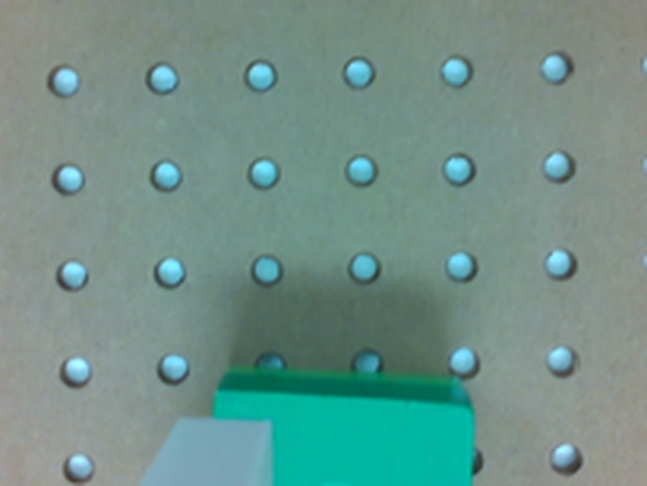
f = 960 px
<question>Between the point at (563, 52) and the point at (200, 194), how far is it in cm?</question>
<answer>It's about 10.0cm.</answer>
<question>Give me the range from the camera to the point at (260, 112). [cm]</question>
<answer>24.7cm or so.</answer>
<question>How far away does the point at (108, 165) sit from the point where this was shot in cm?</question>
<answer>Roughly 24.9cm.</answer>
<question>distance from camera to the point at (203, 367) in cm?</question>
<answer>25.3cm.</answer>
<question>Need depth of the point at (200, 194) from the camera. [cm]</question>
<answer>Estimated at 24.9cm.</answer>
